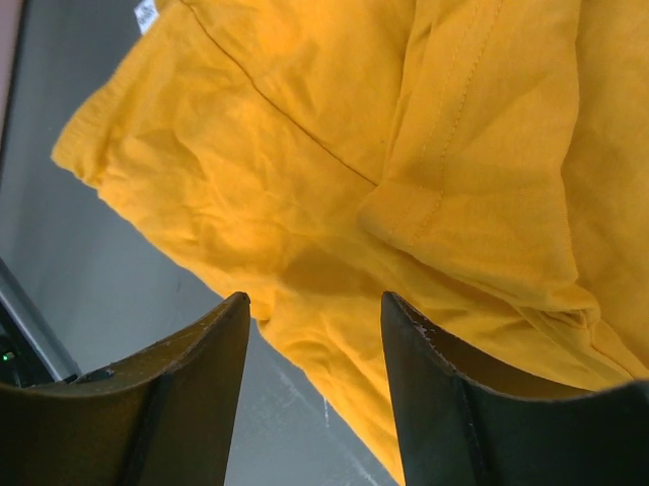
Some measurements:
What depth would a depth sensor at the camera report for the spot at column 405, row 467? Report lengths in centimeters. Answer in JSON. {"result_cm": 10.9}
Less than 10 cm from the camera: is that where the spot at column 359, row 410 is? Answer in JSON. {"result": false}
Seen from the camera, which is farther off, the spot at column 587, row 139 or the spot at column 209, row 157? Answer in JSON. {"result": "spot at column 209, row 157"}
